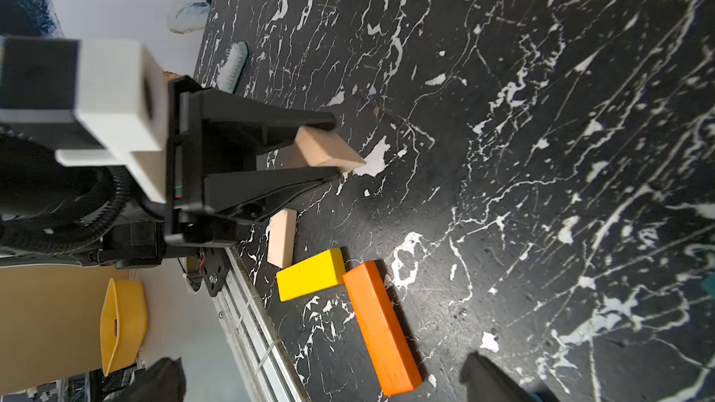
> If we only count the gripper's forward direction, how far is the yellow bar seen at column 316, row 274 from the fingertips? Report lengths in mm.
160 mm from the fingertips.
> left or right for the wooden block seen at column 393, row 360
Right, judging by the image.
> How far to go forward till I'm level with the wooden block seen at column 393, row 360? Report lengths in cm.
About 8.4 cm, forward only.
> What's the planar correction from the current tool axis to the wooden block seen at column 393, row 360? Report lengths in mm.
It's 50 mm right and 105 mm down in the gripper's frame.
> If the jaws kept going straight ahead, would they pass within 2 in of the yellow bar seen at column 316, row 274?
nope
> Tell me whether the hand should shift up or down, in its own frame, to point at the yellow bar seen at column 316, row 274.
For pointing at the yellow bar seen at column 316, row 274, the required vertical shift in the gripper frame is down.
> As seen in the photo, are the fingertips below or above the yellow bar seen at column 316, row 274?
In the photo, the fingertips are below the yellow bar seen at column 316, row 274.
